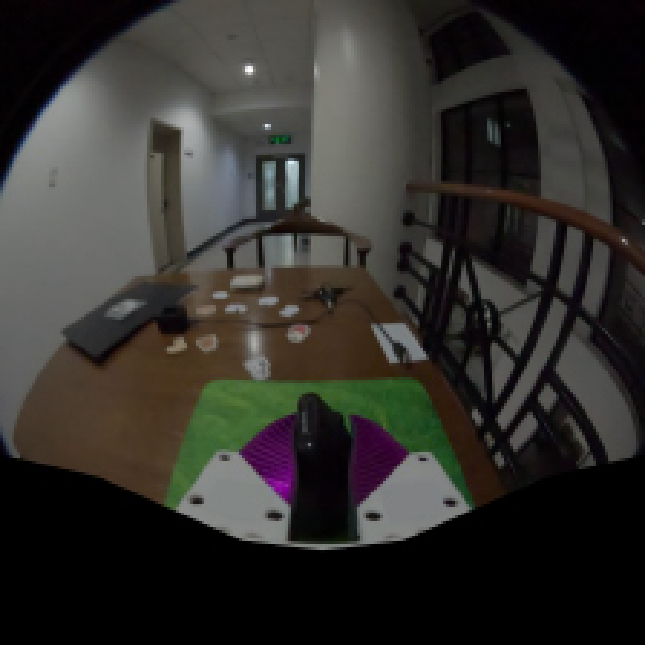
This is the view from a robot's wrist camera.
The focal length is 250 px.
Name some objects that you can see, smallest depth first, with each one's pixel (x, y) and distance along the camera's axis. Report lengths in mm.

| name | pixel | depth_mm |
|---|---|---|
| green mat | [228, 413] | 236 |
| white sticker | [257, 370] | 302 |
| black cable | [401, 352] | 328 |
| small black box | [171, 321] | 356 |
| white paper sheet | [401, 332] | 386 |
| white sticker | [128, 306] | 422 |
| wooden chair | [298, 223] | 1197 |

